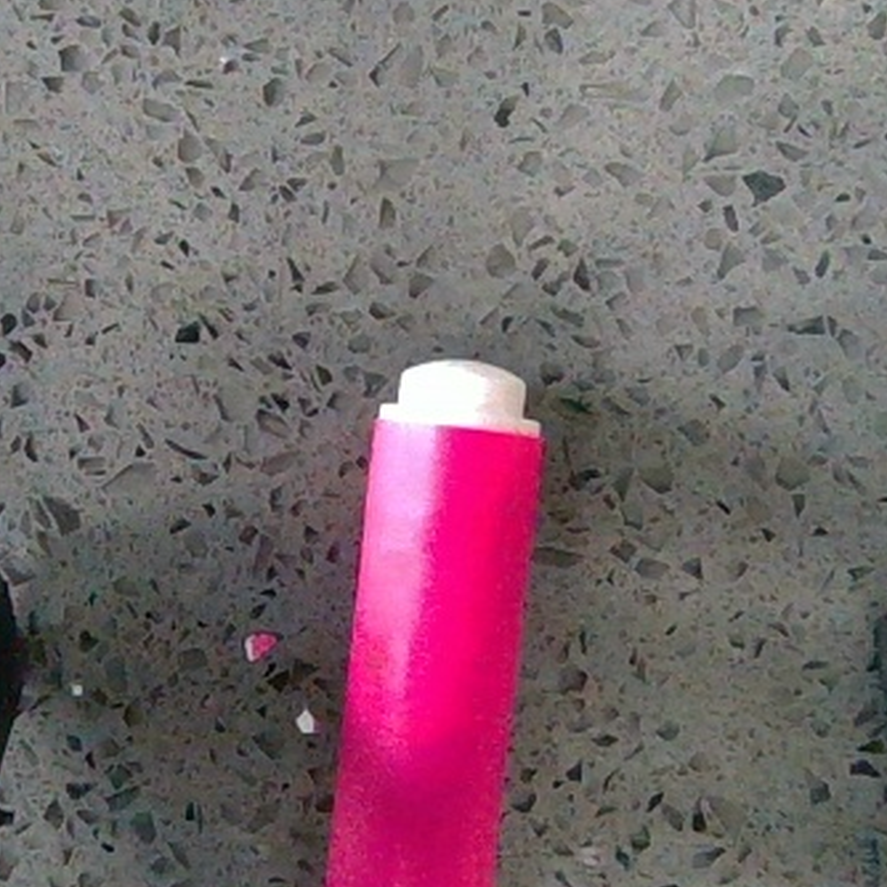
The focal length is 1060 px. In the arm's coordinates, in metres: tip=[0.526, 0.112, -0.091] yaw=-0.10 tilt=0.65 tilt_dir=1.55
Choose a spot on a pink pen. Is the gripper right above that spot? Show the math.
Pink pen: at (431, 715)
Where the gripper would land: (429, 616)
Gap right in the image: about 0.000 m
Gap up in the image: about -0.007 m
Image right, in the arm's axes = (cos(yaw), sin(yaw)) = (cos(-0.10), sin(-0.10)) = (0.995, -0.100)
Image up, in the arm's axes = (-sin(yaw), cos(yaw)) = (0.100, 0.995)
Move = gap right * image right + gap up * image up = 0.000 * (0.995, -0.100) + (-0.007) * (0.100, 0.995) = (-0.001, -0.007) m
Target = tip + move = (0.526, 0.112) + (-0.001, -0.007) = (0.525, 0.105) m
Distance to move = sqrt((-0.001)^2 + (-0.007)^2) = 0.007 m
Lined up (within 0.02 m)? 0.007 < 0.02, so yes
